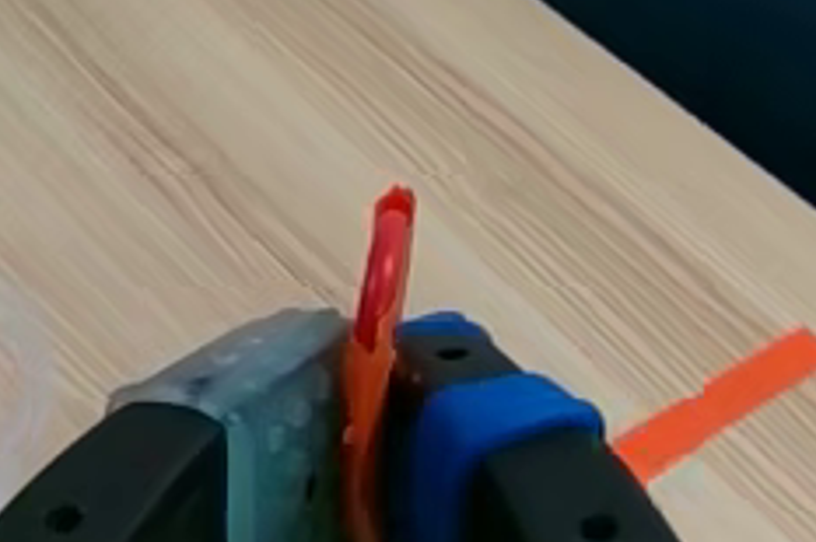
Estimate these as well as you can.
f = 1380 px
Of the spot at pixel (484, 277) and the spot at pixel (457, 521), the spot at pixel (457, 521) is higher.
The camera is 35.9 cm above the table.
